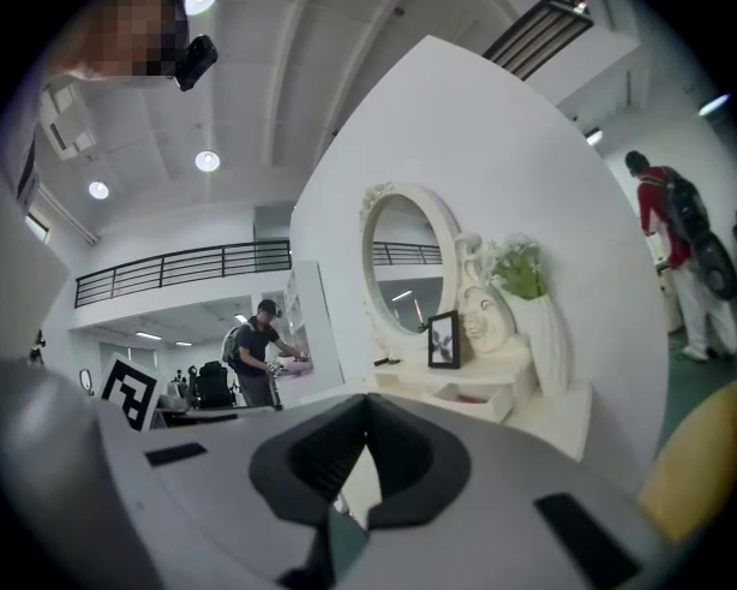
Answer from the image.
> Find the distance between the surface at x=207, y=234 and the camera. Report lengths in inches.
Around 131.6 in
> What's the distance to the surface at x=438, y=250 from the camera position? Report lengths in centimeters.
Around 56.5 cm
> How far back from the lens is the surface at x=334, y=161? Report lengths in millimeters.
Around 1273 mm
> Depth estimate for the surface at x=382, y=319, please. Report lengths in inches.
Around 32.0 in
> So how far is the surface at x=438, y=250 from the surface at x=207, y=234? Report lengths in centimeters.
Around 508.0 cm
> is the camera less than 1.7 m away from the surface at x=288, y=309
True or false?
False
